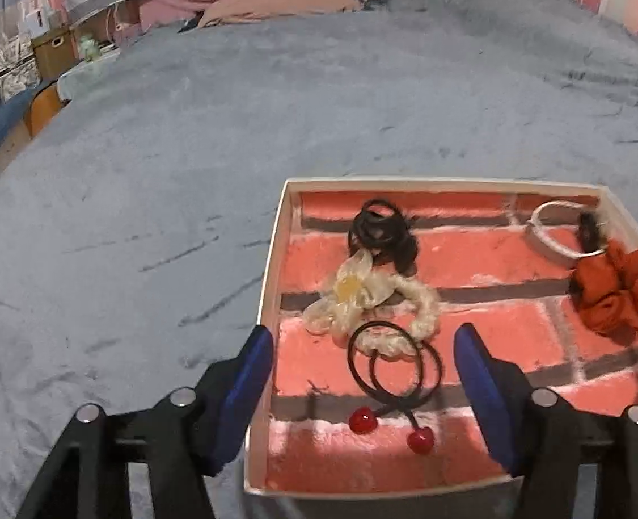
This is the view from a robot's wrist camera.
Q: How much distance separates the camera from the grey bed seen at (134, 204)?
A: approx. 35.0 cm
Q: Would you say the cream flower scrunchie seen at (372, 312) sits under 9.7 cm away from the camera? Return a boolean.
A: false
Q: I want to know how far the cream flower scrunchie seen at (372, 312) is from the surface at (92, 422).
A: approx. 17.7 cm
